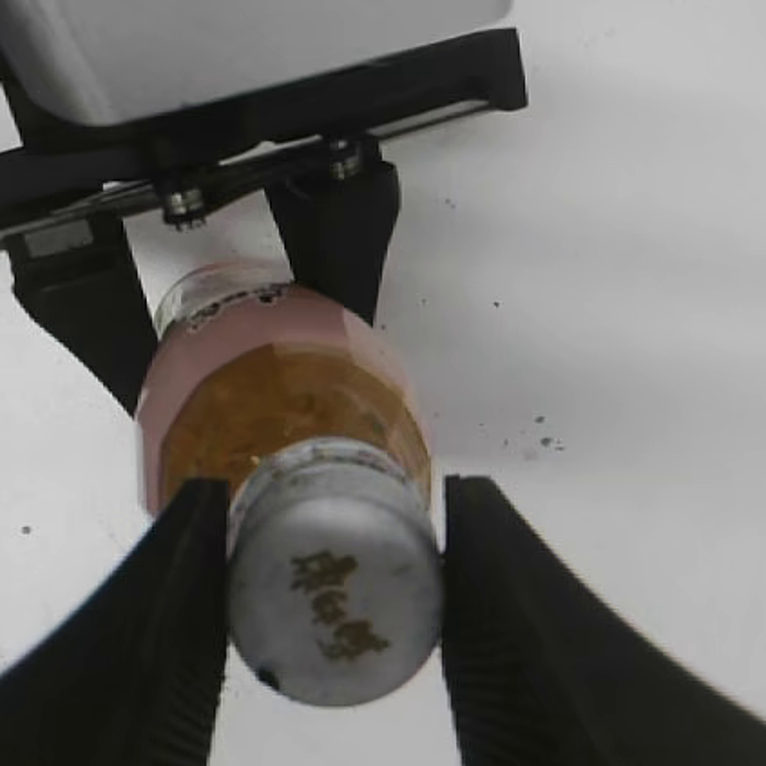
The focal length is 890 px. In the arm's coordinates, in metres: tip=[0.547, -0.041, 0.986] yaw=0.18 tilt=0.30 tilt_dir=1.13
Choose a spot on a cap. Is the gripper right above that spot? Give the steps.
Cap: pixel (334, 594)
Where the gripper would land: (339, 547)
Gap right in the image: about -0.003 m
Gap up in the image: about -0.002 m
Image right, in the arm's axes = (cos(yaw), sin(yaw)) = (cos(0.18), sin(0.18)) = (0.984, 0.179)
Image up, in the arm's axes = (-sin(yaw), cos(yaw)) = (-0.179, 0.984)
Move = gap right * image right + gap up * image up = -0.003 * (0.984, 0.179) + (-0.002) * (-0.179, 0.984) = (-0.003, -0.003) m
Goal = tip + move = (0.547, -0.041) + (-0.003, -0.003) = (0.544, -0.044) m
Distance to move = sqrt((-0.003)^2 + (-0.003)^2) = 0.004 m
Lined up (within 0.02 m)? 0.004 < 0.02, so yes
